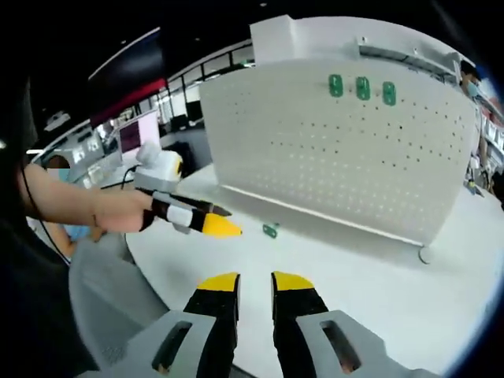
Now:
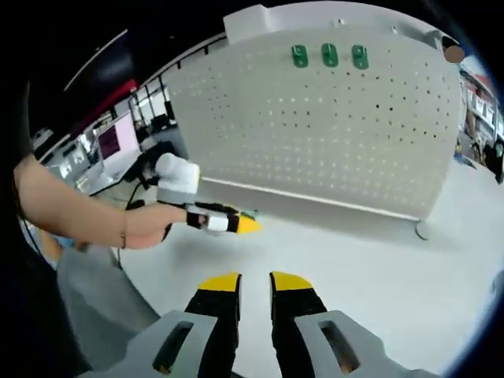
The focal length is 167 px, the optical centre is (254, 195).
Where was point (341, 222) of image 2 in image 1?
[350, 241]
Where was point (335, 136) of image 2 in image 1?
[354, 162]
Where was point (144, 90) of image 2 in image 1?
[165, 89]
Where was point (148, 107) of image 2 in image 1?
[168, 105]
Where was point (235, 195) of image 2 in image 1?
[253, 206]
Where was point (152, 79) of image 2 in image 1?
[174, 79]
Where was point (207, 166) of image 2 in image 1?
[228, 174]
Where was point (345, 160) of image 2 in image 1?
[360, 184]
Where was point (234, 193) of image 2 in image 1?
[253, 203]
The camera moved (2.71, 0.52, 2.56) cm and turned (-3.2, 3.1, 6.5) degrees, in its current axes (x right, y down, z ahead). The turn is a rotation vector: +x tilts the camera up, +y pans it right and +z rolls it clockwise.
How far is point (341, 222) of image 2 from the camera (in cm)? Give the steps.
Same point in image 1: (350, 241)
Lens distortion: too large to triangulate
Depth by eye ≈ 31.3 cm
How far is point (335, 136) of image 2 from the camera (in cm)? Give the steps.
Same point in image 1: (354, 162)
Lens distortion: too large to triangulate
Depth by eye ≈ 27.0 cm
